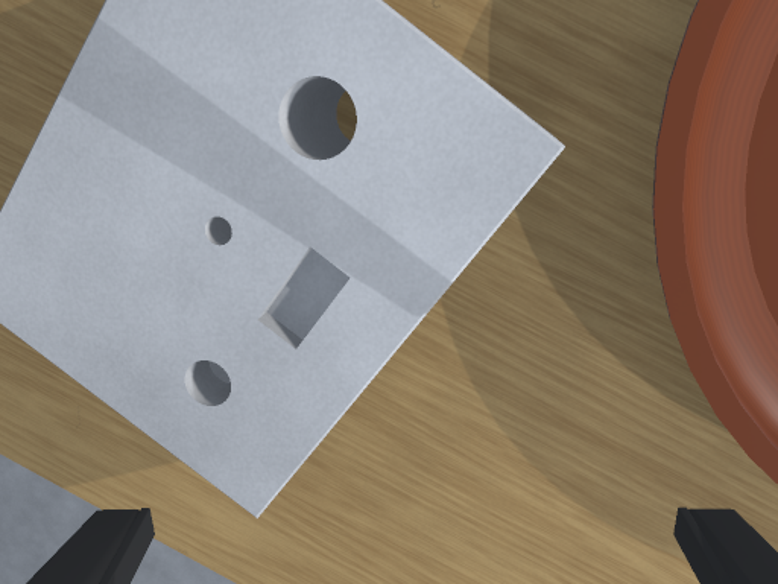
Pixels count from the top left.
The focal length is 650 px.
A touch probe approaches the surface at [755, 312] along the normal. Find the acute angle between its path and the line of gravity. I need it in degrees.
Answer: 22 degrees
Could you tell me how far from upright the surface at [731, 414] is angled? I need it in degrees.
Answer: 90 degrees
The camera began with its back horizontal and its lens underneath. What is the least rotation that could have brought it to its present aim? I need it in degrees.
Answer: 19 degrees
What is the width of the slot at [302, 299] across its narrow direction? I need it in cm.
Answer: 1 cm
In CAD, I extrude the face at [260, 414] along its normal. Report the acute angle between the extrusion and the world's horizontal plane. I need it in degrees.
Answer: 90 degrees
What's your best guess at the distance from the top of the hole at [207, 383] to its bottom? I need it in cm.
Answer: 1 cm
